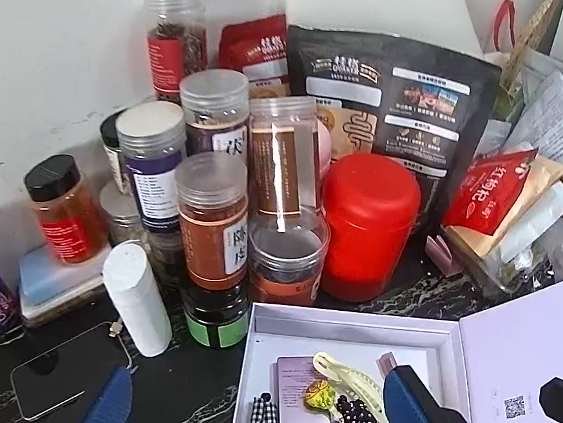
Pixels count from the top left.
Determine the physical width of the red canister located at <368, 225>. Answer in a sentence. Side to side, the width of the red canister located at <368, 225> is about 8.4 cm.
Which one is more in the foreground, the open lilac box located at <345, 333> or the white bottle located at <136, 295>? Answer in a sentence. Of the two, the open lilac box located at <345, 333> and the white bottle located at <136, 295>, the one nearest the camera is the white bottle.
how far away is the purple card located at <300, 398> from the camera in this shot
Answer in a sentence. The purple card located at <300, 398> appears at a camera distance of 36.5 cm.
